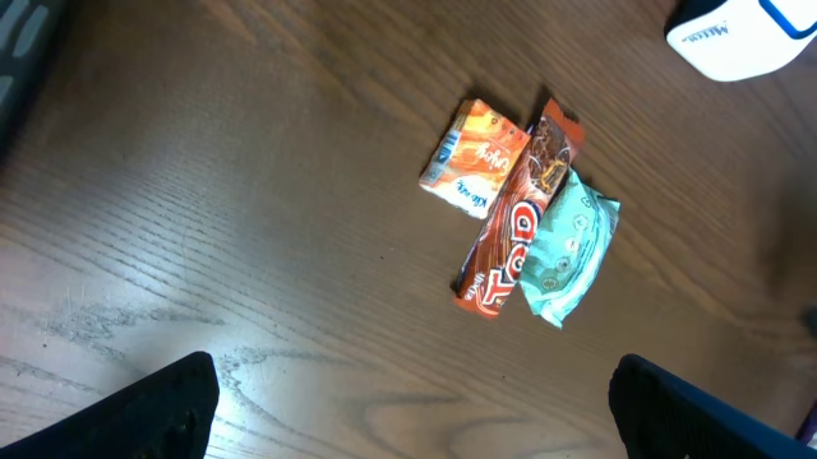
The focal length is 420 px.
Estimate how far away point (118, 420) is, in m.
0.068
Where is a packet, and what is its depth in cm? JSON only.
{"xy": [492, 268], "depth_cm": 33.3}
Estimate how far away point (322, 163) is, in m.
0.293
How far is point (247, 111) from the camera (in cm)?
27.1
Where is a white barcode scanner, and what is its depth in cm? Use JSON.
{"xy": [738, 37], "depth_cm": 31.2}
